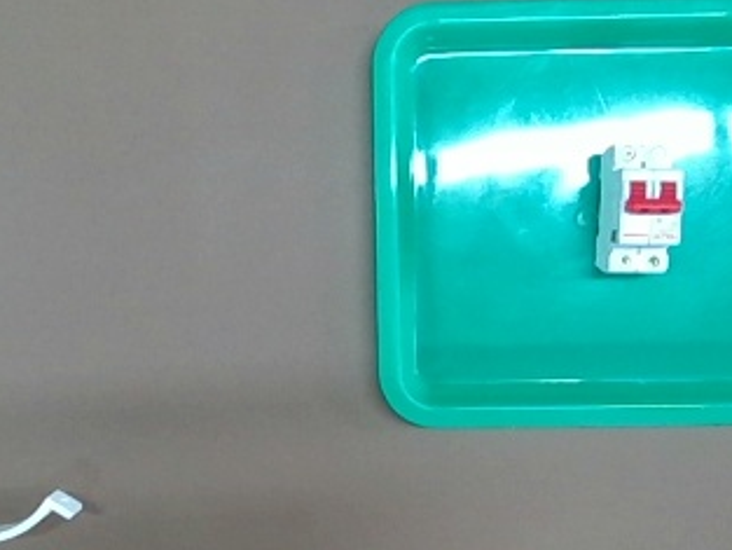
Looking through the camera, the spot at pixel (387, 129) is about 577 mm away.
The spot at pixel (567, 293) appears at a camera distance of 595 mm.
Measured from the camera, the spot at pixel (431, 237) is 599 mm away.
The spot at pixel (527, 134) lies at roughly 594 mm from the camera.
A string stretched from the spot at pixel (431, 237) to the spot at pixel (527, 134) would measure 90 mm.
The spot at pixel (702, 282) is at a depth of 590 mm.
